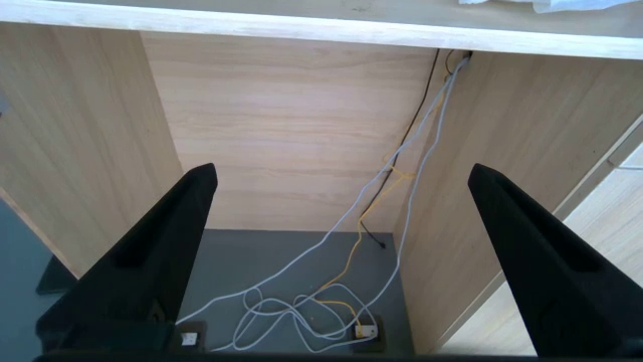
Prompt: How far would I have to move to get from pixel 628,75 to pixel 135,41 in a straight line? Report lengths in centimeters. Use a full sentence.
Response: A string stretched from pixel 628,75 to pixel 135,41 would measure 87.7 cm.

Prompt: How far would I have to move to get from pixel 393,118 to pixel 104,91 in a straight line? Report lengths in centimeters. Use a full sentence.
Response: A string stretched from pixel 393,118 to pixel 104,91 would measure 68.7 cm.

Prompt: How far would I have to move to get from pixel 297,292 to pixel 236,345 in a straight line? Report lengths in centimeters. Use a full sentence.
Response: A string stretched from pixel 297,292 to pixel 236,345 would measure 24.8 cm.

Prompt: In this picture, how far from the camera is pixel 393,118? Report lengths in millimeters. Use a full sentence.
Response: The range from the camera to pixel 393,118 is 934 mm.

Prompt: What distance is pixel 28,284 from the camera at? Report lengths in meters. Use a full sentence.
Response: The camera sees pixel 28,284 at a depth of 1.054 m.

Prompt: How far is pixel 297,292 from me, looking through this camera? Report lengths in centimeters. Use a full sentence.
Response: The distance between the lens and pixel 297,292 is 113.1 cm.

